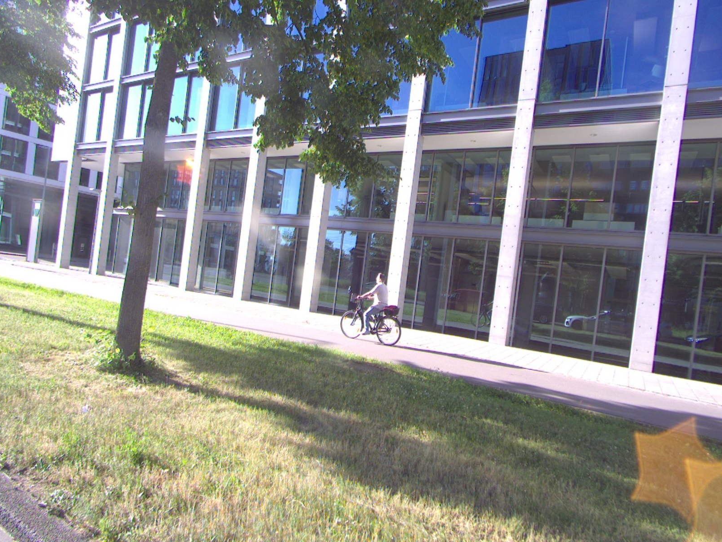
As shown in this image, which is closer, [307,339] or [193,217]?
[307,339]

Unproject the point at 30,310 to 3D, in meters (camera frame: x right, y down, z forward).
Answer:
(-6.51, 0.76, 8.76)

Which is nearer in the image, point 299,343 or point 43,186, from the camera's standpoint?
point 299,343

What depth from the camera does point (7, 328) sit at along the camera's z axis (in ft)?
22.7

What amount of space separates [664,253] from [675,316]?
2530mm

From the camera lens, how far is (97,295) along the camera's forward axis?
1561 cm

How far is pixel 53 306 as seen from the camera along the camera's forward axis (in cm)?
989

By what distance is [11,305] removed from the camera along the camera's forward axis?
30.0 feet

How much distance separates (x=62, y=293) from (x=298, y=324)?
7614 millimetres

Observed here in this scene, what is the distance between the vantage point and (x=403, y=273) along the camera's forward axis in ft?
50.9

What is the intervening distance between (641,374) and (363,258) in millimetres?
11974

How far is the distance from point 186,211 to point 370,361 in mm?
19449

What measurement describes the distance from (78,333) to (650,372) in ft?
42.5

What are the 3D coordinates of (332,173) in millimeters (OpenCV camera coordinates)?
(-421, -1393, 6645)

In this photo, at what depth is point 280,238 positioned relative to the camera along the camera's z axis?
20.8 m

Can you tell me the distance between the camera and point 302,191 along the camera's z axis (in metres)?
20.5

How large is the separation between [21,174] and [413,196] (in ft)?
141

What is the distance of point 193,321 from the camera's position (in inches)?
453

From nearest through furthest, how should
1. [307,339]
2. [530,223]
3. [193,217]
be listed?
[307,339]
[530,223]
[193,217]

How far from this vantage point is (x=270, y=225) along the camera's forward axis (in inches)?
843

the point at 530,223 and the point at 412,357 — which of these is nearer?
the point at 412,357

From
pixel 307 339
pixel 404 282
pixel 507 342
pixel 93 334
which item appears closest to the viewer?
pixel 93 334

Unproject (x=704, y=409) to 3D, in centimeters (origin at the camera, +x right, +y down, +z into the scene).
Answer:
(615, 239, 790)
